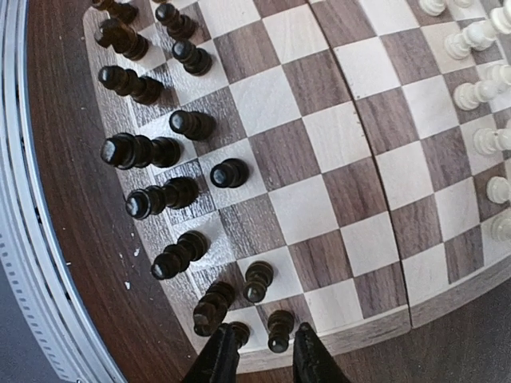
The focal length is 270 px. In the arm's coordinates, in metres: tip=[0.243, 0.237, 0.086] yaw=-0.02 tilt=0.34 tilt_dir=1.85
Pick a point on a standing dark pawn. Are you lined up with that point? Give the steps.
Standing dark pawn: at (279, 329)
Spot straight below the gripper: (272, 286)
Error right in the image ≈ 0.003 m
Error up in the image ≈ -0.025 m
Image right, in the arm's axes = (cos(yaw), sin(yaw)) = (cos(-0.02), sin(-0.02)) = (1.000, -0.020)
Image up, in the arm's axes = (-sin(yaw), cos(yaw)) = (0.020, 1.000)
Move = error right × image right + error up × image up = 0.003 × (1.000, -0.020) + (-0.025) × (0.020, 1.000) = (0.003, -0.025) m
Target = tip + move = (0.243, 0.237) + (0.003, -0.025) = (0.246, 0.212) m
Length of the move = √(0.003² + (-0.025)²) = 0.025 m
Lined up (within 0.02 m)? 0.025 ≥ 0.02, so no
